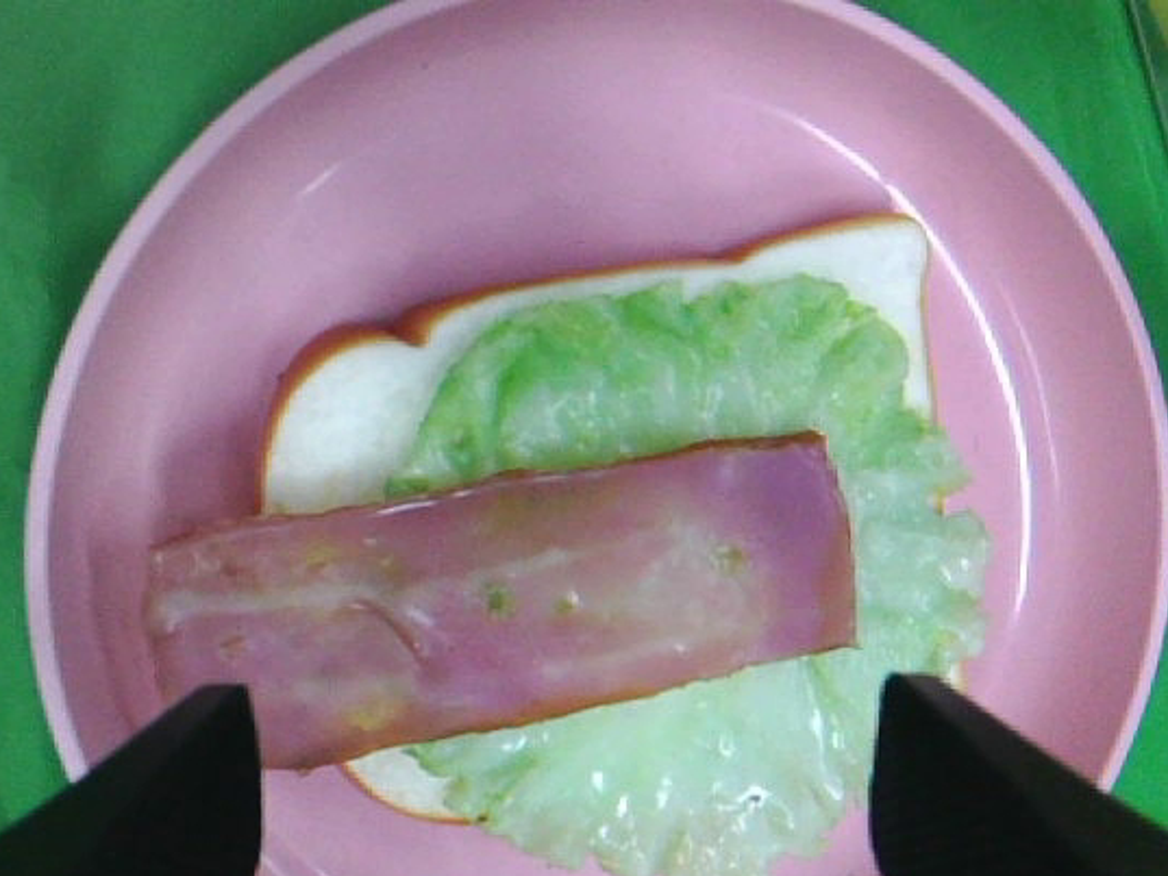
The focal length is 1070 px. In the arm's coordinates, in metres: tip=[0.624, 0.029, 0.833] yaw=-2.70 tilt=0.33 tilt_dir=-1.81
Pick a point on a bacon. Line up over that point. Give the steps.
Bacon: at (520, 596)
Going straight down, the gripper lands at: (476, 618)
Offset right in the picture ≈ 0.007 m
Offset up in the picture ≈ 0.003 m
Picture right, in the arm's axes = (cos(yaw), sin(yaw)) = (cos(-2.70), sin(-2.70)) = (-0.904, -0.427)
Picture up, in the arm's axes = (-sin(yaw), cos(yaw)) = (0.427, -0.904)
Move = offset right · picture right + offset up · picture up = 0.007 · (-0.904, -0.427) + 0.003 · (0.427, -0.904) = (-0.005, -0.006) m
Goal = tip + move = (0.624, 0.029) + (-0.005, -0.006) = (0.619, 0.023) m
Distance to move = √((-0.005)² + (-0.006)²) = 0.008 m
Lined up before the move (within 0.02 m)? 0.008 < 0.02, so yes
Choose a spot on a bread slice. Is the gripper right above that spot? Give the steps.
Bread slice: at (357, 392)
Going straight down, the gripper lands at: (476, 618)
Offset right in the picture ≈ -0.019 m
Offset up in the picture ≈ 0.037 m
Picture right, in the arm's axes = (cos(yaw), sin(yaw)) = (cos(-2.70), sin(-2.70)) = (-0.904, -0.427)
Picture up, in the arm's axes = (-sin(yaw), cos(yaw)) = (0.427, -0.904)
Move = offset right · picture right + offset up · picture up = -0.019 · (-0.904, -0.427) + 0.037 · (0.427, -0.904) = (0.033, -0.025) m
Goal = tip + move = (0.624, 0.029) + (0.033, -0.025) = (0.657, 0.004) m
Distance to move = √(0.033² + (-0.025)²) = 0.041 m
Lined up (within 0.02 m)? 0.041 ≥ 0.02, so no
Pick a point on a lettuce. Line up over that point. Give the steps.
Lettuce: at (690, 783)
Going straight down, the gripper lands at: (476, 618)
Offset right in the picture ≈ 0.043 m
Offset up in the picture ≈ -0.036 m
Picture right, in the arm's axes = (cos(yaw), sin(yaw)) = (cos(-2.70), sin(-2.70)) = (-0.904, -0.427)
Picture up, in the arm's axes = (-sin(yaw), cos(yaw)) = (0.427, -0.904)
Move = offset right · picture right + offset up · picture up = 0.043 · (-0.904, -0.427) + (-0.036) · (0.427, -0.904) = (-0.054, 0.014) m
Goal = tip + move = (0.624, 0.029) + (-0.054, 0.014) = (0.570, 0.043) m
Distance to move = √((-0.054)² + 0.014²) = 0.056 m
Lined up before the move (within 0.02 m)? 0.056 ≥ 0.02, so no
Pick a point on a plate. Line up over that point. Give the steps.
Plate: at (453, 146)
Going straight down, the gripper lands at: (476, 618)
Offset right in the picture ≈ -0.001 m
Offset up in the picture ≈ 0.082 m
Picture right, in the arm's axes = (cos(yaw), sin(yaw)) = (cos(-2.70), sin(-2.70)) = (-0.904, -0.427)
Picture up, in the arm's axes = (-sin(yaw), cos(yaw)) = (0.427, -0.904)
Move = offset right · picture right + offset up · picture up = -0.001 · (-0.904, -0.427) + 0.082 · (0.427, -0.904) = (0.036, -0.074) m
Goal = tip + move = (0.624, 0.029) + (0.036, -0.074) = (0.660, -0.045) m
Distance to move = √(0.036² + (-0.074)²) = 0.082 m
Lined up before the move (within 0.02 m)? 0.082 ≥ 0.02, so no
